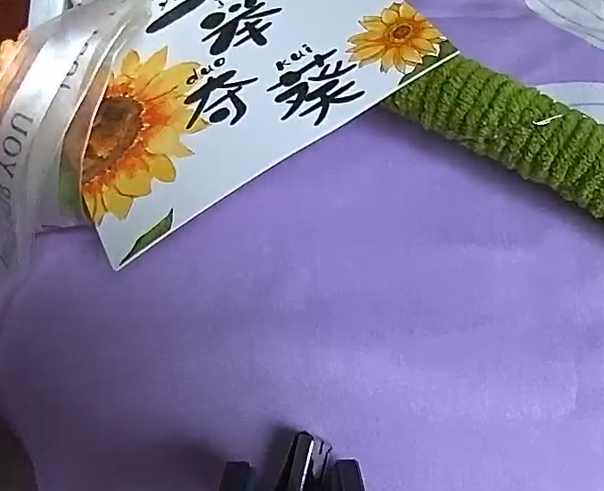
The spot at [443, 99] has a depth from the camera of 14 centimetres.
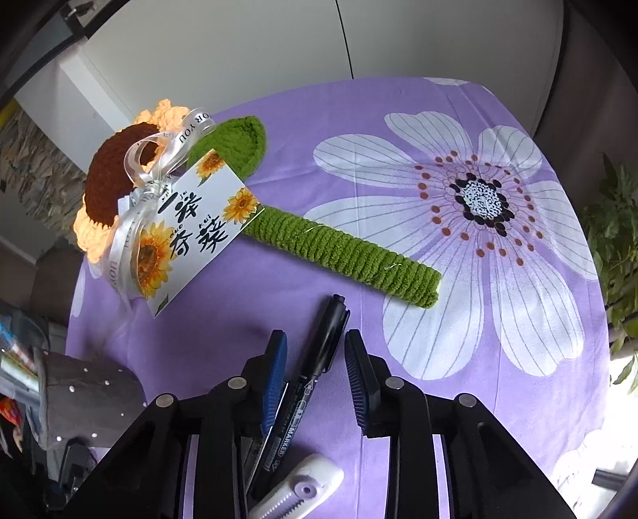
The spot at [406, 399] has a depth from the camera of 7 centimetres.
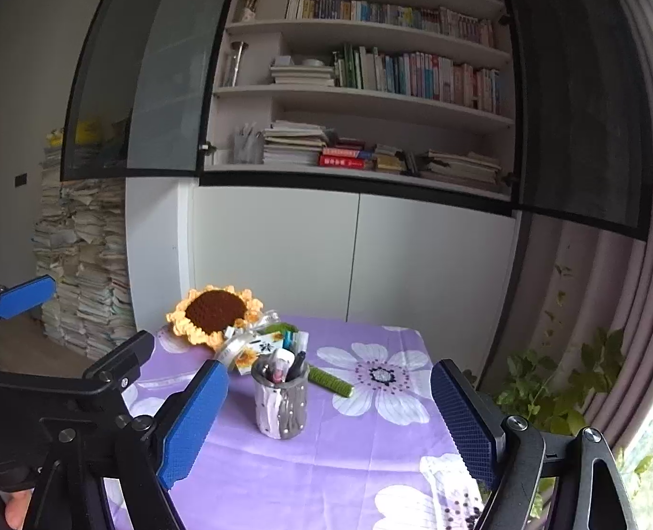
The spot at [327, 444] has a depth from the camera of 33 centimetres.
